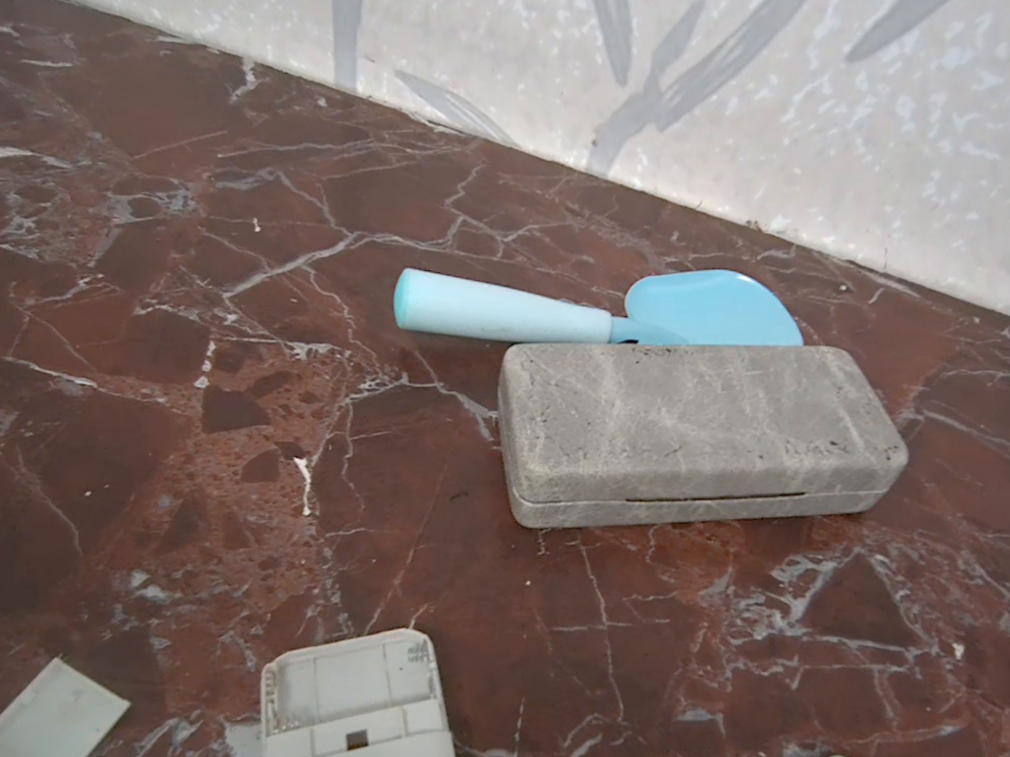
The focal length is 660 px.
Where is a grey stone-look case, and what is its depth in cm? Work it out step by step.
Pixel: (638, 432)
Opposite edges: (501, 436), (898, 436)
Size in pixels = 898 - 501 = 397 px
True size ~ 16.3 cm
Depth = focal length * true size / size in pixels = 660 * 16.3 / 397 = 27.1 cm
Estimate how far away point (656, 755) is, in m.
0.214
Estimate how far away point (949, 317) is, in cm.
39.0
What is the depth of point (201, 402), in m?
0.279
